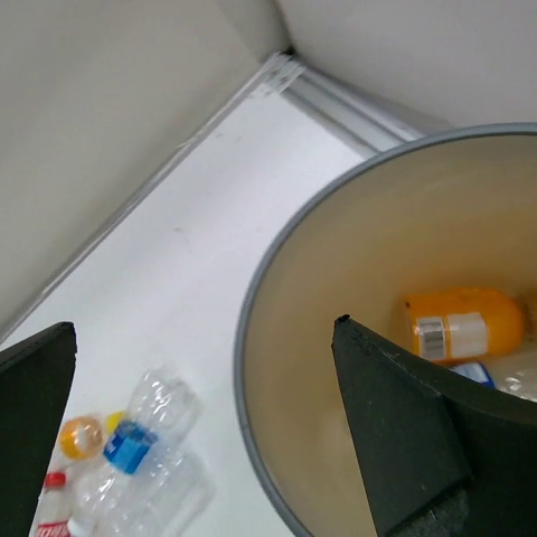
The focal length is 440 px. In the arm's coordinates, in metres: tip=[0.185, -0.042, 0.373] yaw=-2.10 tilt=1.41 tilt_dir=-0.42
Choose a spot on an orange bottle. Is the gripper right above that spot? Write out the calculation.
Orange bottle: at (461, 323)
Going straight down, the gripper lands at: (422, 445)
Error right in the image: about 0.063 m
Error up in the image: about 0.081 m
Image right, in the arm's axes = (cos(yaw), sin(yaw)) = (cos(-2.10), sin(-2.10)) = (-0.505, -0.863)
Image up, in the arm's axes = (-sin(yaw), cos(yaw)) = (0.863, -0.505)
Move = error right * image right + error up * image up = 0.063 * (-0.505, -0.863) + 0.081 * (0.863, -0.505) = (0.038, -0.095) m
Goal = tip + move = (0.185, -0.042) + (0.038, -0.095) = (0.223, -0.137) m
Length of the move = sqrt(0.038^2 + (-0.095)^2) = 0.102 m
Lined up (within 0.02 m)? 0.102 >= 0.02, so no
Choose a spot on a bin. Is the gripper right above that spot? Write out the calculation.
Bin: at (461, 207)
Going straight down, the gripper lands at: (422, 445)
Error right in the image: about 0.087 m
Error up in the image: about 0.111 m
Image right, in the arm's axes = (cos(yaw), sin(yaw)) = (cos(-2.10), sin(-2.10)) = (-0.505, -0.863)
Image up, in the arm's axes = (-sin(yaw), cos(yaw)) = (0.863, -0.505)
Move = error right * image right + error up * image up = 0.087 * (-0.505, -0.863) + 0.111 * (0.863, -0.505) = (0.052, -0.131) m
Goal = tip + move = (0.185, -0.042) + (0.052, -0.131) = (0.237, -0.173) m
Length of the move = sqrt(0.052^2 + (-0.131)^2) = 0.141 m
Lined up (within 0.02 m)? 0.141 >= 0.02, so no
